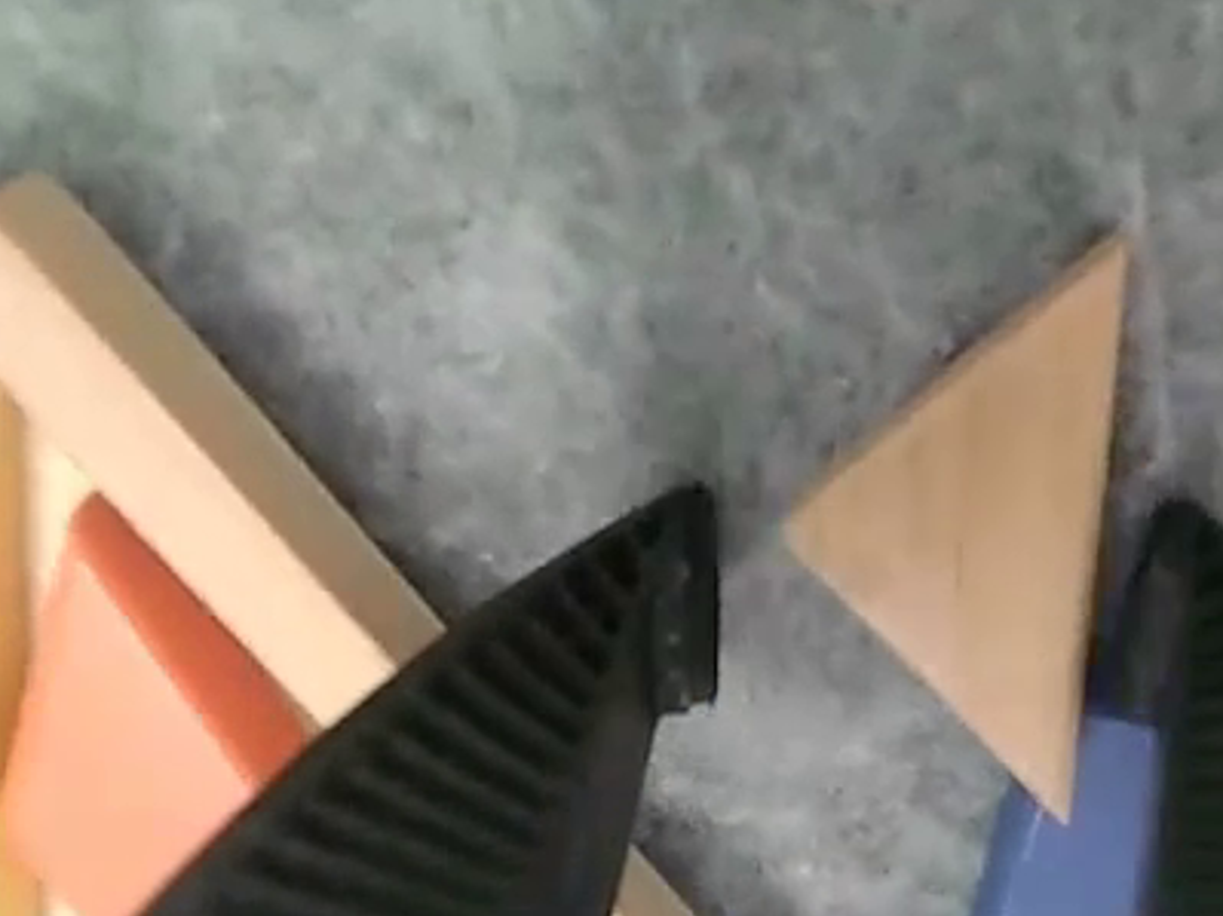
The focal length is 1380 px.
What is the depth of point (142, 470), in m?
0.108
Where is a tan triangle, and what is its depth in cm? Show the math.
Pixel: (957, 528)
Edge pixels: (814, 495), (1097, 528)
Size in the image = sqrt((1097 - 814)^2 + (528 - 495)^2) = 285 px
True size: about 2.3 cm
Depth = focal length * true size / size in the image = 1380 * 2.3 / 285 = 11.1 cm
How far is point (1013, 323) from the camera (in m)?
0.108
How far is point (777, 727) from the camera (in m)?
0.130
